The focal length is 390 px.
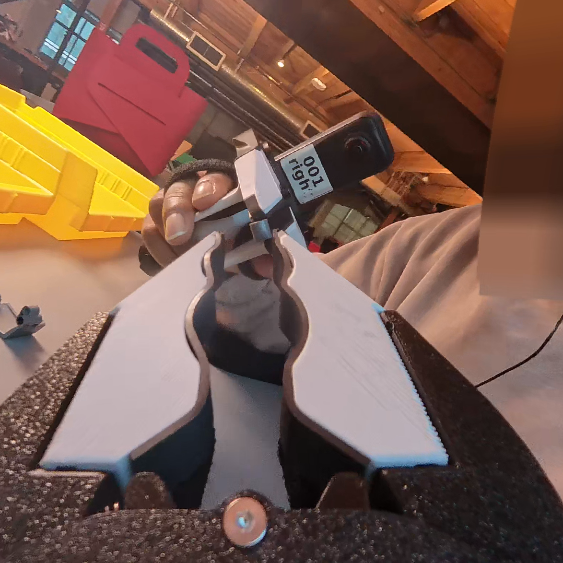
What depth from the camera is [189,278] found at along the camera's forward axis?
0.11 meters

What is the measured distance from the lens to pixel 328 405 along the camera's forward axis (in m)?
0.07

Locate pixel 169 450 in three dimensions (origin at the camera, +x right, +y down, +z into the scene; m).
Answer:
(-0.020, 0.029, 0.065)

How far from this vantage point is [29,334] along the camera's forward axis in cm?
26.7

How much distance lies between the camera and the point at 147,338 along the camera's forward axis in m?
0.09

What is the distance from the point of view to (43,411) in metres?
0.07

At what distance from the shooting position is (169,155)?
1.06 metres

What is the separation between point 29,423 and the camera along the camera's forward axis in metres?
0.07

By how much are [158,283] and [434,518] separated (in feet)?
0.26

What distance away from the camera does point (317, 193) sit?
12.28 inches

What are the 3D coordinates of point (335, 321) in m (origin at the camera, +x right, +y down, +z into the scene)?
(0.012, 0.010, 0.094)

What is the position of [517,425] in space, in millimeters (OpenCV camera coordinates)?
(146, 90, 255)

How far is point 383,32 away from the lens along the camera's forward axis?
389.2 centimetres
